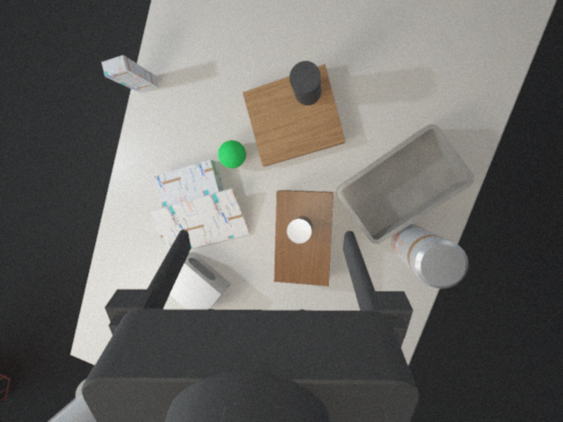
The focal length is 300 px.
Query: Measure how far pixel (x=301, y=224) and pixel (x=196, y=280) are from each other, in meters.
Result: 0.192
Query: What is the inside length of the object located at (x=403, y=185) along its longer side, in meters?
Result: 0.145
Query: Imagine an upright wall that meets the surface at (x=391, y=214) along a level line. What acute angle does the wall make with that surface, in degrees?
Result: 90
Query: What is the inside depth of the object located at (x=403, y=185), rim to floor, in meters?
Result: 0.036
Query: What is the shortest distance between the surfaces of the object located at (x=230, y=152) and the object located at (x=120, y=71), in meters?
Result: 0.149
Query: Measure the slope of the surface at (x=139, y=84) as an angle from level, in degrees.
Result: 90
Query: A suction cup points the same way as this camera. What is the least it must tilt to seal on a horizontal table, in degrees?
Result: 10
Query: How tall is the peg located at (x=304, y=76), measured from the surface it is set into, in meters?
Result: 0.062
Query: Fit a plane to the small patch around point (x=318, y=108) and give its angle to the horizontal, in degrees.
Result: 1
